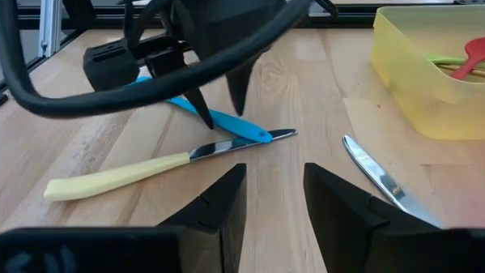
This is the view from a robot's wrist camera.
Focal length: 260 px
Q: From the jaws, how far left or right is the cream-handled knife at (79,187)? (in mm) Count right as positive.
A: -142
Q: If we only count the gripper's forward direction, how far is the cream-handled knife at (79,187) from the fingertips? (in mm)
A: 76
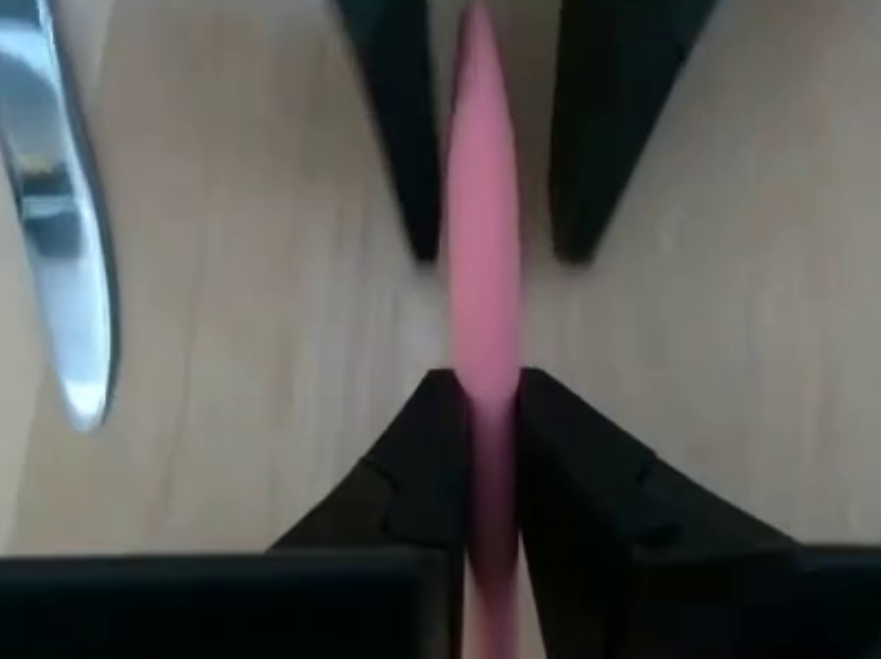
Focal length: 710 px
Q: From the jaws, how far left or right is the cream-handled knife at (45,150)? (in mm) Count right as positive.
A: -81
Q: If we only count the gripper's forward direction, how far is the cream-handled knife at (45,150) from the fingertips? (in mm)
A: 40
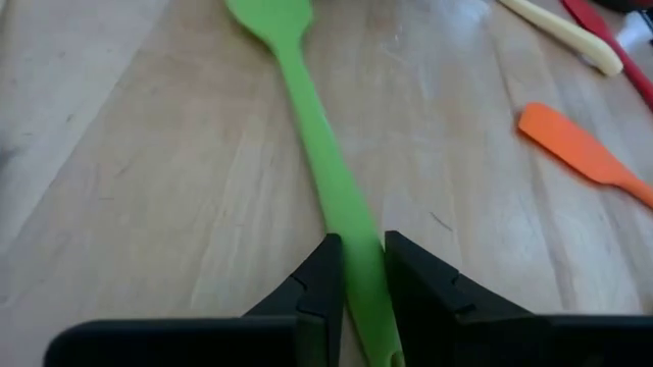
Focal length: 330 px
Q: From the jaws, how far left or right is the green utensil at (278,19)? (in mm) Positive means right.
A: -32
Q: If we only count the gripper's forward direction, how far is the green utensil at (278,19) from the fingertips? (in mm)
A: 61
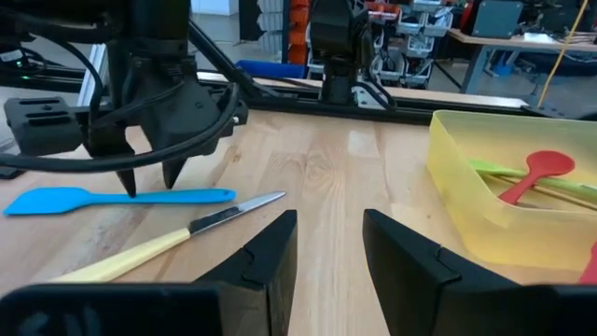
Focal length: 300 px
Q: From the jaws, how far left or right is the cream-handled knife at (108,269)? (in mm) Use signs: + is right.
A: -152
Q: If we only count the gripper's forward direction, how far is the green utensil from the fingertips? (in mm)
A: 197
